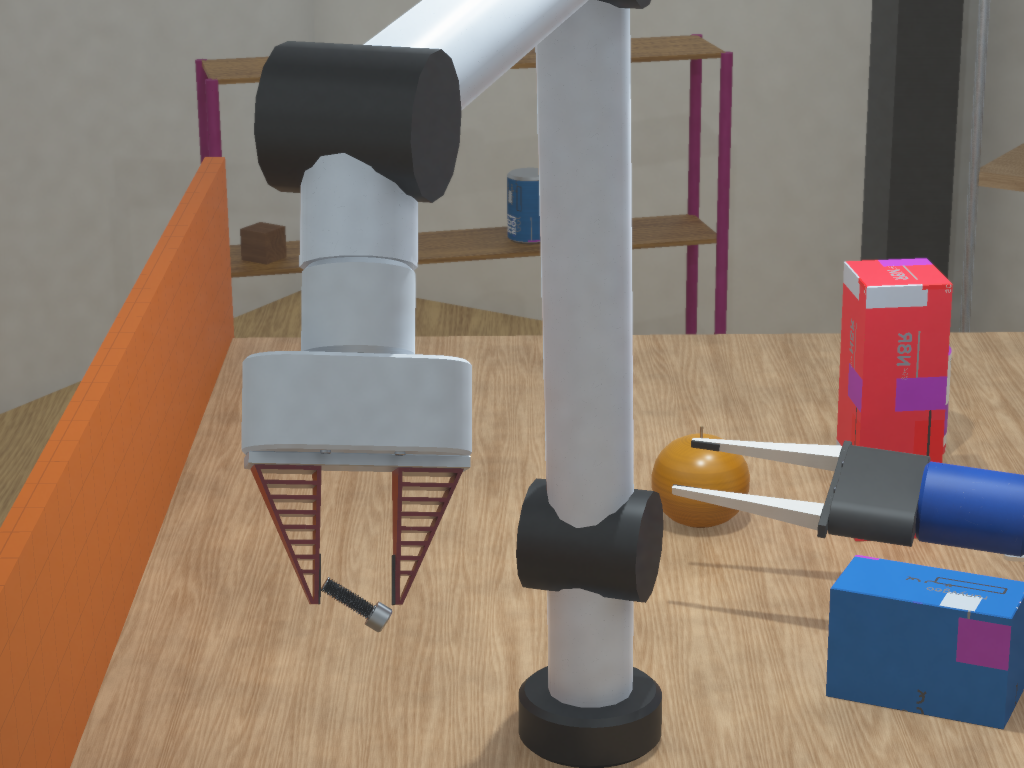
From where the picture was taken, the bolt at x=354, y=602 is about 3 feet away.
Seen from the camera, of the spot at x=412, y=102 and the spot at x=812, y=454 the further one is the spot at x=812, y=454.
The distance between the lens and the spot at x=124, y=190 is 16 feet.
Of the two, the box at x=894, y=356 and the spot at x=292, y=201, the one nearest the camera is the box at x=894, y=356.
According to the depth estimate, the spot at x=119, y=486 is 5 feet from the camera.
